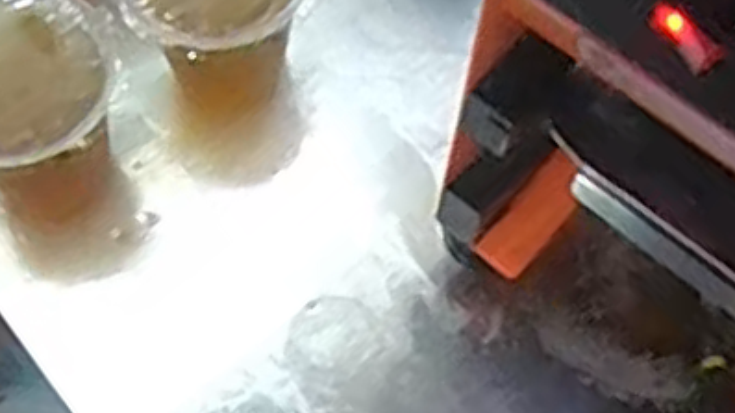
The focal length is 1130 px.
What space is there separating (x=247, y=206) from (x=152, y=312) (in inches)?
3.43

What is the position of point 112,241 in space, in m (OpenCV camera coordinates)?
(-0.126, 0.017, 0.555)

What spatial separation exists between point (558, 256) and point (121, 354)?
0.29 m

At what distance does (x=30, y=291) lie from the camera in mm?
667

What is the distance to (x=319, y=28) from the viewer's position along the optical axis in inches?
27.39

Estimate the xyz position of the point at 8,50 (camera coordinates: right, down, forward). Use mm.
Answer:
(-155, -67, 480)

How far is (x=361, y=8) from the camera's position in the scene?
0.70 metres

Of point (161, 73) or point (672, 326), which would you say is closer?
point (672, 326)

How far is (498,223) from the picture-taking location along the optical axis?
0.51m

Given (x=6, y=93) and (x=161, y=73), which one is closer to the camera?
(x=6, y=93)

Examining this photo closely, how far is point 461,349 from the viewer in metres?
0.54

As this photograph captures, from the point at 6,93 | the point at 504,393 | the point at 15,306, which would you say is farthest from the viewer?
the point at 15,306

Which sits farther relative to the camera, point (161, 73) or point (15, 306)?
point (15, 306)

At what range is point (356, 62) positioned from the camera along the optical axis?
708 millimetres

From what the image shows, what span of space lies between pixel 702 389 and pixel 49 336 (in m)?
0.38

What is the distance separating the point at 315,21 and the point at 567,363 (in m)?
0.27

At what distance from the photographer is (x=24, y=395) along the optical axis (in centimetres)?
132.2

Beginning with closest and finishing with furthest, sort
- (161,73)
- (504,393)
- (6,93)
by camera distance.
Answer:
(6,93) < (504,393) < (161,73)

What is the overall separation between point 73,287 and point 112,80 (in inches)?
9.52

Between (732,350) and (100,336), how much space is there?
36.9 cm

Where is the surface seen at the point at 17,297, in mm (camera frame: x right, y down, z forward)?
(-206, 53, 665)

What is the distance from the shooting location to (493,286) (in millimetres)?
550

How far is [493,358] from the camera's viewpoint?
21.29 inches
